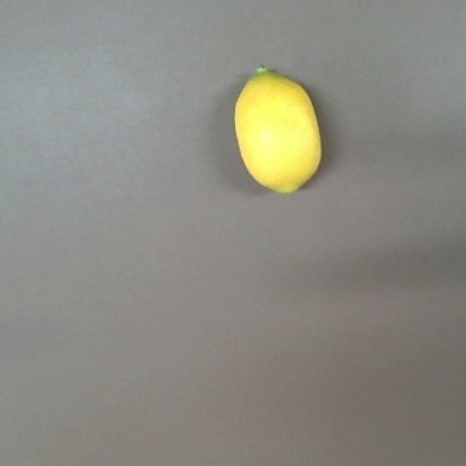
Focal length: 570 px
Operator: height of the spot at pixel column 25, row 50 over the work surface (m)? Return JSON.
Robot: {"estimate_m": 0.000}
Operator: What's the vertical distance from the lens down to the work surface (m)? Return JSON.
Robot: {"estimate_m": 0.476}
